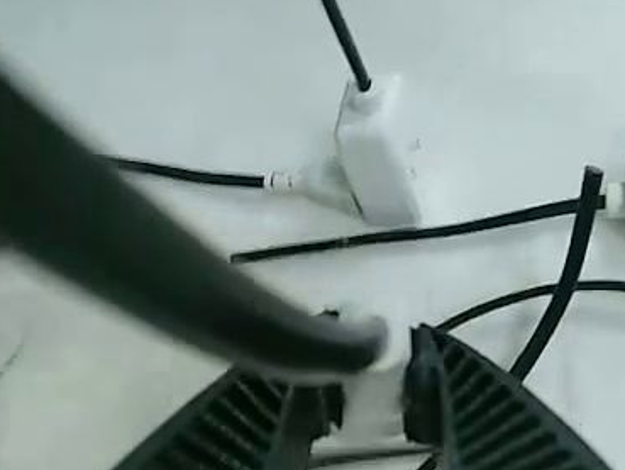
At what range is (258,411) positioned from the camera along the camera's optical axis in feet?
0.35

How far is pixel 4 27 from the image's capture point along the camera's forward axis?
41.4cm

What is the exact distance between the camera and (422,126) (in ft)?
0.95

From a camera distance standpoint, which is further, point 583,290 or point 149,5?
point 149,5

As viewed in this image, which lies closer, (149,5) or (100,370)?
(100,370)

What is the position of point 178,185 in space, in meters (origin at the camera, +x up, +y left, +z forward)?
(0.020, 0.053, 0.313)

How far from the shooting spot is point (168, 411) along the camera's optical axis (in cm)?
25.9

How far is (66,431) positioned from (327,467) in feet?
0.31

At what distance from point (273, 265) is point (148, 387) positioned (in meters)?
0.06

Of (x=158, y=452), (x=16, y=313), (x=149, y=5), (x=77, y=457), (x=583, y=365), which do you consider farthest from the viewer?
(x=149, y=5)

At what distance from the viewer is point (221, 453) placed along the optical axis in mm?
98

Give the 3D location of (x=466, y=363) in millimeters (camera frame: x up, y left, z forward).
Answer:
(-20, -24, 117)

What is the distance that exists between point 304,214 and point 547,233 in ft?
0.29

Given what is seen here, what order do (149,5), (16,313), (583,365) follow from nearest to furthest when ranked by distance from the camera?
(583,365), (16,313), (149,5)

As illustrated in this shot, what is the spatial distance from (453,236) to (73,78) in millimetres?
209

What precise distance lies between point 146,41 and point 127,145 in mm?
63

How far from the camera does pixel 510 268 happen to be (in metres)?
0.25

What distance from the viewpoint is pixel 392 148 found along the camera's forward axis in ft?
0.77

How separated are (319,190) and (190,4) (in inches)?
5.79

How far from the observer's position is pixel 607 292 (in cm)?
23.1

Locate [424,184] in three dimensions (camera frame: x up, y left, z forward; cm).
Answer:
(1.8, -4.0, 27.5)

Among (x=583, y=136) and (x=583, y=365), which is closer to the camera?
(x=583, y=365)

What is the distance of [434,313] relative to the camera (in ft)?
0.81
